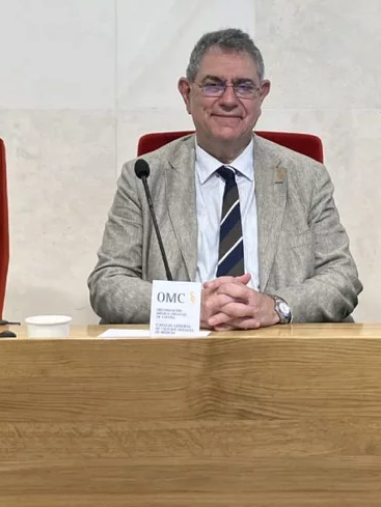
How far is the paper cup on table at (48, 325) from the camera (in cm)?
184.2
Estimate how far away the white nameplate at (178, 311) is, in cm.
184.1
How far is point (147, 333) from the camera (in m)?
1.87
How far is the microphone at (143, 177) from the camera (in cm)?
225.0
